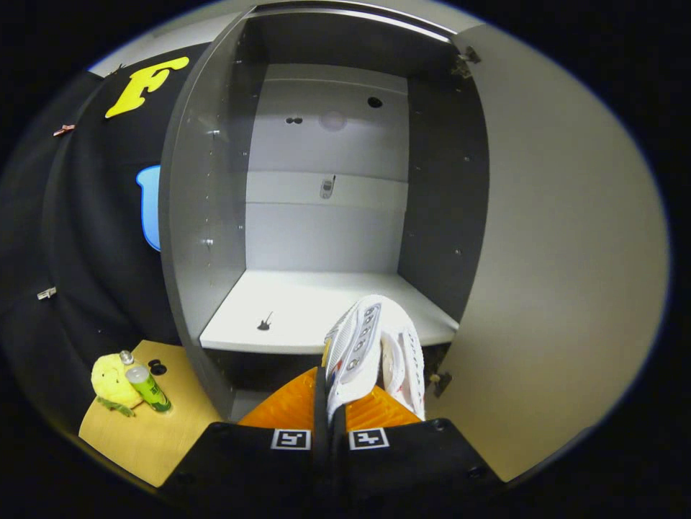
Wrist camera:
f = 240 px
Tell me the distance between the camera and point 400,430. Give it in inches. Format: JSON
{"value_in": 2.4}

Point 371,203 is how far from the camera? Give it in inches. Format: JSON
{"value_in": 20.0}

Give me the range from the camera to point 172,164. Give it in inches. Format: JSON
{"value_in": 6.5}

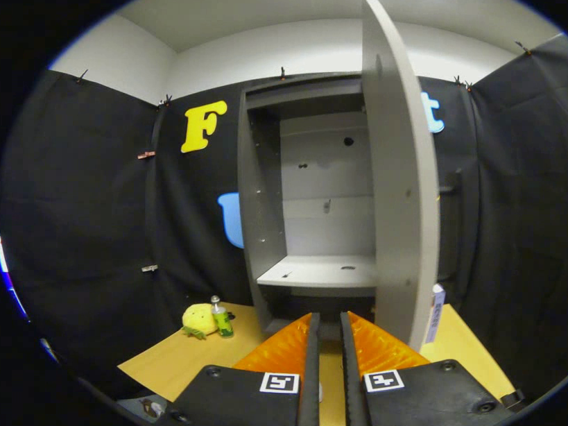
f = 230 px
Tell me the distance between the camera and point 236,177. Give it in inches. Format: JSON
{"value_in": 39.7}

Point 329,60 is how far from the camera? Give it in inches. Format: JSON
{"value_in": 35.9}

Give me the range from the camera to point 488,316. Give it in inches. Format: JSON
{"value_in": 24.5}

